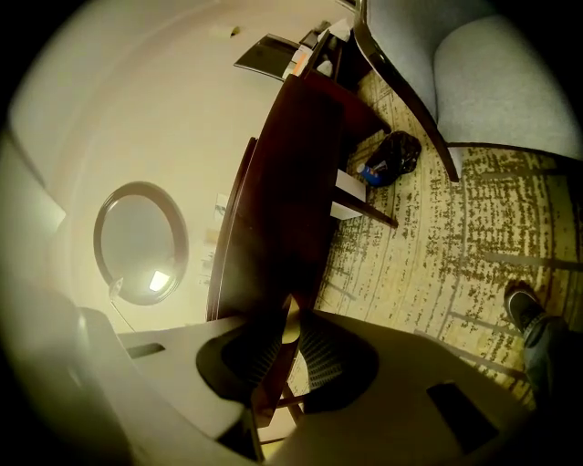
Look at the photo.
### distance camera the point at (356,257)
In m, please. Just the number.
0.829

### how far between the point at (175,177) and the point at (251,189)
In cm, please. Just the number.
95.9

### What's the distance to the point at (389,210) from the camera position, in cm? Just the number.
68.5

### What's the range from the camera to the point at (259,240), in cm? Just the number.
10.6

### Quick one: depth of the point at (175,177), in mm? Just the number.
684

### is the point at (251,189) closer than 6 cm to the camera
no

